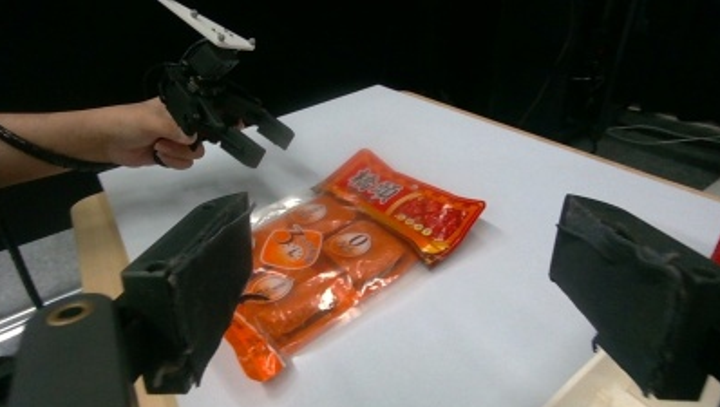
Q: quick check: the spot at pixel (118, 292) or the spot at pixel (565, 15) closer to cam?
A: the spot at pixel (118, 292)
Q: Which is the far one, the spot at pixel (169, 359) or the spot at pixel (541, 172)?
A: the spot at pixel (541, 172)
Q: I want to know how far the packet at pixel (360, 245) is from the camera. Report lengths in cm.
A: approximately 35.2 centimeters
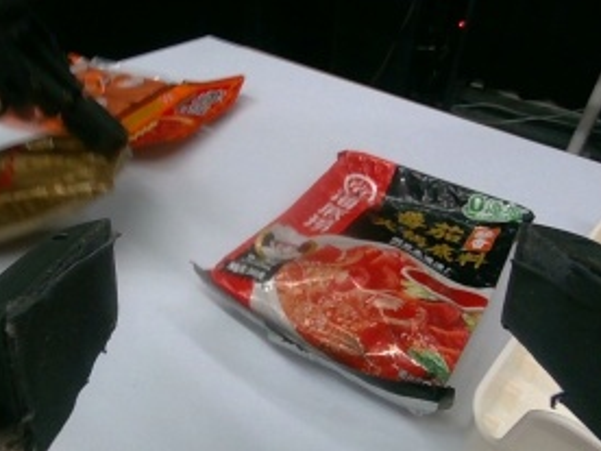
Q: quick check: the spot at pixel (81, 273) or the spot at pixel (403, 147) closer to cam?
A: the spot at pixel (81, 273)
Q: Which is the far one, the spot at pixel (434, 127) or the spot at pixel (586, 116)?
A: the spot at pixel (586, 116)
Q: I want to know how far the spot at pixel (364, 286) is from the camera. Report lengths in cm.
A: approximately 26.0 centimeters
